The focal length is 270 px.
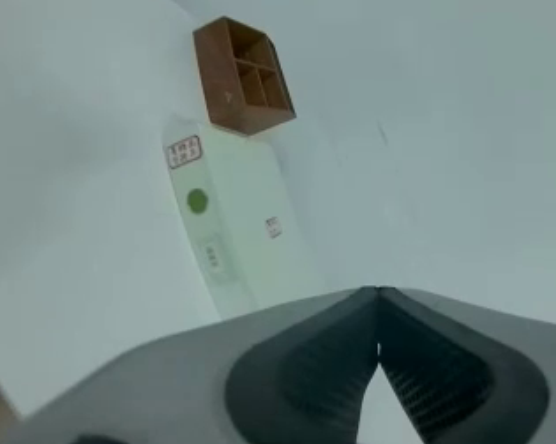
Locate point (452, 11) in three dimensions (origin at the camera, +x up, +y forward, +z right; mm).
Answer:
(619, 504, 476)

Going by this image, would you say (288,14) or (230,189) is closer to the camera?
(230,189)

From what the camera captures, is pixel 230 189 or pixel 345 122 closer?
pixel 230 189

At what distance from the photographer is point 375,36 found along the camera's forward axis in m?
0.602

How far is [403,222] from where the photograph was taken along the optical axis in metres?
0.727

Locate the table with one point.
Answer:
[41, 117]

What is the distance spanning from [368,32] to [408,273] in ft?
2.467

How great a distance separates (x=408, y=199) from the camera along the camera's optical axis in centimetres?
70.4

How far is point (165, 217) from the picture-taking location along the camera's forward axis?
11.47 inches

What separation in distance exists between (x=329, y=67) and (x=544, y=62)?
715 millimetres

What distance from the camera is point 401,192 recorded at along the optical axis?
70.4 cm

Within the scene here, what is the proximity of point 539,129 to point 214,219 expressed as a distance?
911mm

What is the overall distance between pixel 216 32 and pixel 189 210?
12.18 inches

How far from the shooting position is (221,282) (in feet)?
1.020

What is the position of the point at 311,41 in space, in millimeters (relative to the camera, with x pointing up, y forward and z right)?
(517, 661, 67)

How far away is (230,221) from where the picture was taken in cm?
30.4

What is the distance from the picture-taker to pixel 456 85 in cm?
56.9

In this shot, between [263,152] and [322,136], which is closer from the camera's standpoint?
[263,152]
